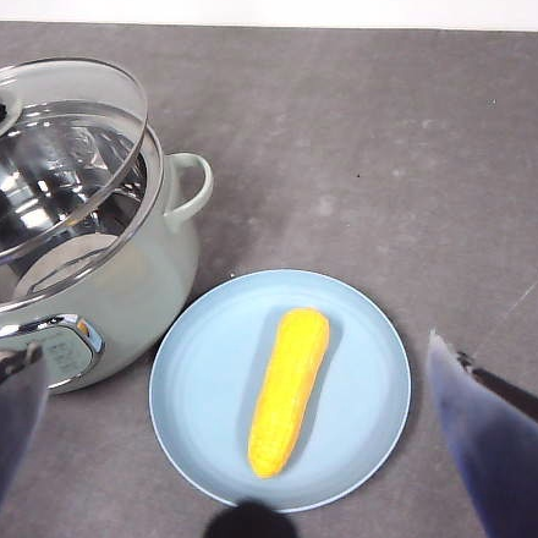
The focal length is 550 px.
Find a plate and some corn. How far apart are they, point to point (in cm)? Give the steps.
Plate: at (214, 352), depth ≈ 46.6 cm
Corn: at (303, 328), depth ≈ 42.8 cm
Offset across the image ≈ 7.6 cm
Depth offset = 46.6 - 42.8 = 3.8 cm
Distance = √(offset across the image² + depth offset²) = √(7.6² + 3.8²) = 8.5 cm
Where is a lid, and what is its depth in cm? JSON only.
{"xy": [73, 140], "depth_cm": 51.0}
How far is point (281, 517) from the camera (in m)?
0.38
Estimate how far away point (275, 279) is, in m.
0.49
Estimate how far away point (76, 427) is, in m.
0.45
